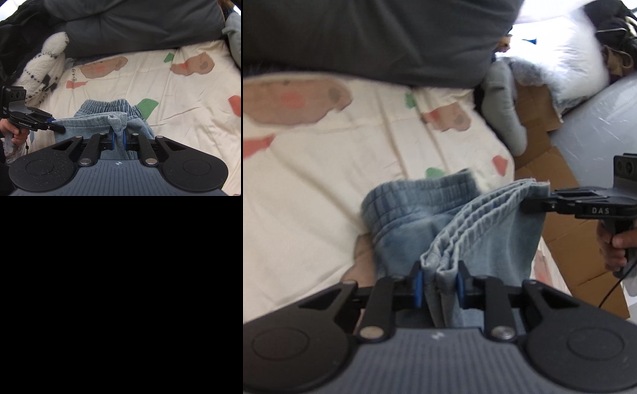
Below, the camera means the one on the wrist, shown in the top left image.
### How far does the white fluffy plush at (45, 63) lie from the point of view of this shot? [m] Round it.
0.35 metres.

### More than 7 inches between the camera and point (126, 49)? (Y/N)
Y.

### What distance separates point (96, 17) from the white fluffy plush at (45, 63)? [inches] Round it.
11 inches.

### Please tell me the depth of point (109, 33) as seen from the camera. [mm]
369 millimetres.

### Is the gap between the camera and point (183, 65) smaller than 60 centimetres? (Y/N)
Y.

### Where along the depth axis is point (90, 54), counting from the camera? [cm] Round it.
48 centimetres.

